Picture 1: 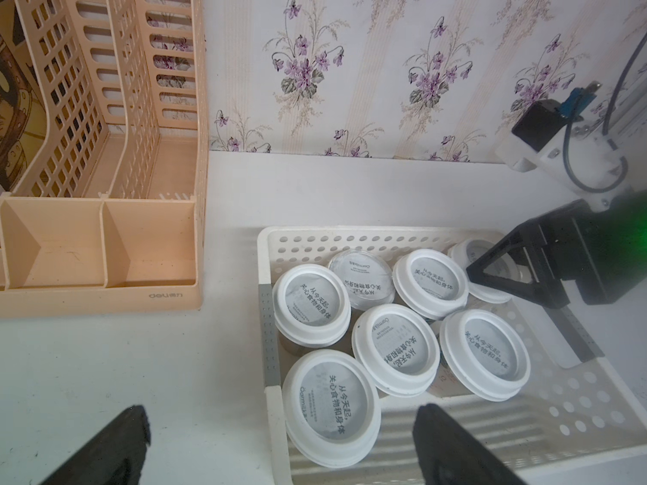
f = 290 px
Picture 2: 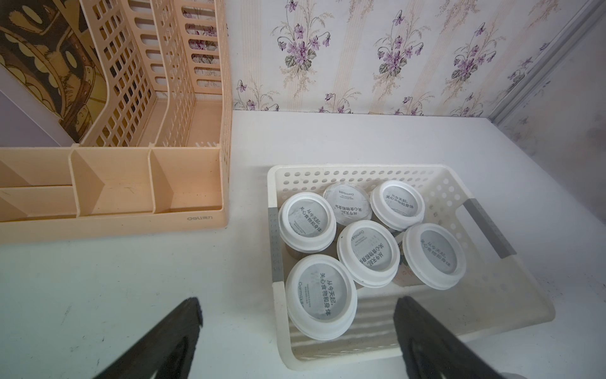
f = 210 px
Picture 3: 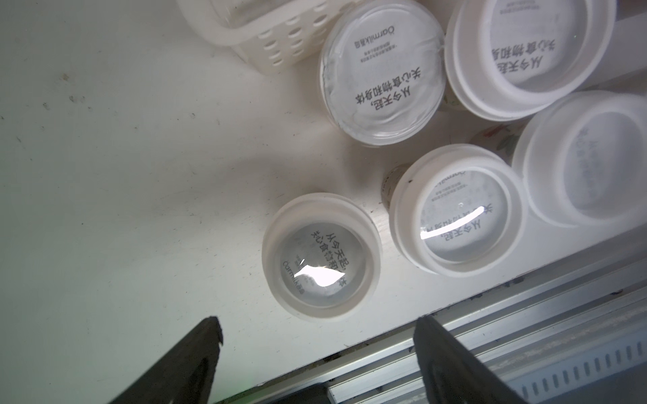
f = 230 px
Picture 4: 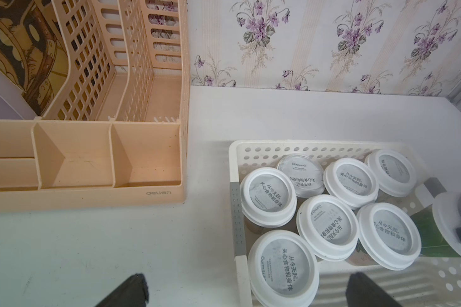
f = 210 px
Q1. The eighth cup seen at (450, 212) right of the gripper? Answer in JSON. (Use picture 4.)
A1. {"value": true}

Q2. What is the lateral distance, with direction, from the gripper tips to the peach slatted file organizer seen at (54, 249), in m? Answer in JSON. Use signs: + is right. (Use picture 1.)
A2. {"right_m": -0.234}

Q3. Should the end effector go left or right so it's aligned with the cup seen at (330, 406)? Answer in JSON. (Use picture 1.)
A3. {"value": "right"}

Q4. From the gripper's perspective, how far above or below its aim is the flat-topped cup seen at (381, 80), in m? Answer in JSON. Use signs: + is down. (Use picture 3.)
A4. {"down_m": -0.087}

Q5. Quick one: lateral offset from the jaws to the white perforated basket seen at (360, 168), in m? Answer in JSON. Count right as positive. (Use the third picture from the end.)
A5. {"right_m": 0.092}

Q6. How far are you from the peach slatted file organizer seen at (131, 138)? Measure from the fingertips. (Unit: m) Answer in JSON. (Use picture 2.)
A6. {"value_m": 0.415}

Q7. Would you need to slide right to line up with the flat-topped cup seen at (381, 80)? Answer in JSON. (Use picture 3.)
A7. {"value": true}

